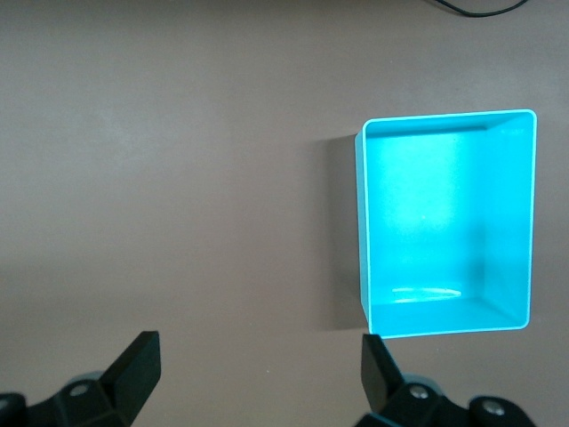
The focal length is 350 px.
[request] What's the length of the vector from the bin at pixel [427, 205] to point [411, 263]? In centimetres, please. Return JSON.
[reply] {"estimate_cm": 10.6}
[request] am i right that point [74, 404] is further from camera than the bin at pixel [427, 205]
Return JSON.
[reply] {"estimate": false}
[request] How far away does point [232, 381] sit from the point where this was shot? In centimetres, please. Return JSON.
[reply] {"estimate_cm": 63.4}
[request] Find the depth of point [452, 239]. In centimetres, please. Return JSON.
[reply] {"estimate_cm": 59.9}
